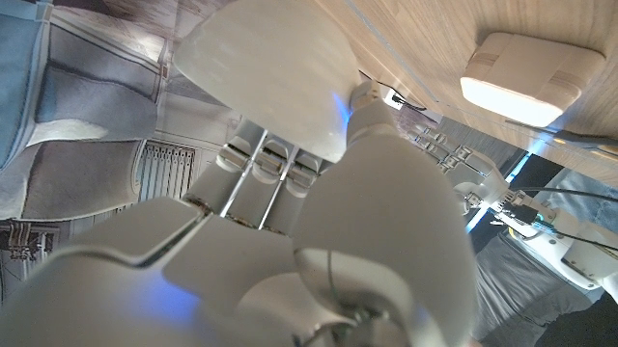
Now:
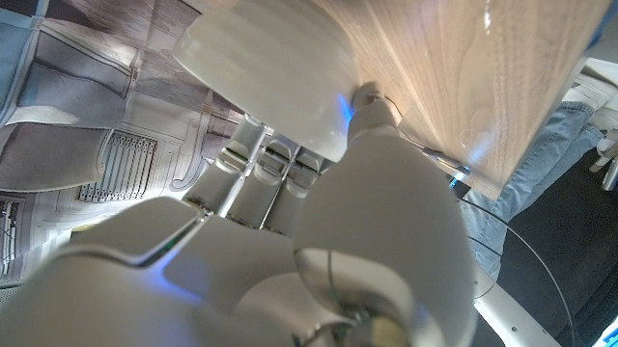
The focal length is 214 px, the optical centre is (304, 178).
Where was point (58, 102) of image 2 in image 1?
[82, 113]
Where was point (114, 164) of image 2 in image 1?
[149, 181]
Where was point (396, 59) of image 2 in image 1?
out of view
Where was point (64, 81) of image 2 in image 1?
[85, 87]
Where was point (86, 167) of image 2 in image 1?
[120, 187]
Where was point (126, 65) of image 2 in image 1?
[154, 60]
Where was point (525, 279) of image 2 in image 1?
out of view
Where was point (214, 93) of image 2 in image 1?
hidden
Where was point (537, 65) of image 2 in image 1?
out of view
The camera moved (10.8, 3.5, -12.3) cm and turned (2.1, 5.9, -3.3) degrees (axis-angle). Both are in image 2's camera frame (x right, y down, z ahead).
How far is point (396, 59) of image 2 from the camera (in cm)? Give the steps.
In image 1: out of view, so can't triangulate
Depth by eye ~ 19.5 cm
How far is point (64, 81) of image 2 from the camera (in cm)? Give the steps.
In image 1: (85, 87)
Lens distortion: small, but non-square pixels can throw off triangulation
Depth by eye ~ 47.4 cm
